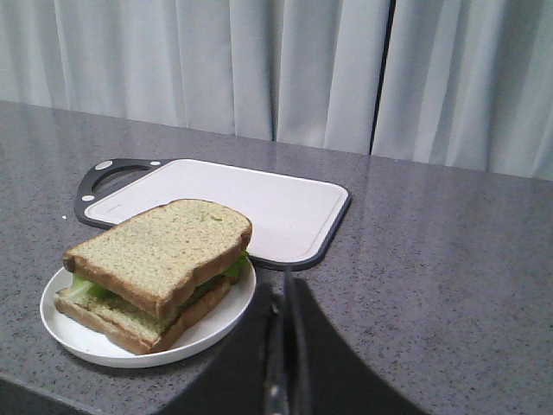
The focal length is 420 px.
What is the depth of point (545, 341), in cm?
36.7
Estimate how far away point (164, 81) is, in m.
0.898
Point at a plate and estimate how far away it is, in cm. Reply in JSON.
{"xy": [89, 345], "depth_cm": 33.8}
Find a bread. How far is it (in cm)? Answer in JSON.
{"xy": [152, 258], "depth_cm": 34.5}
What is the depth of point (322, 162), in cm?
75.8
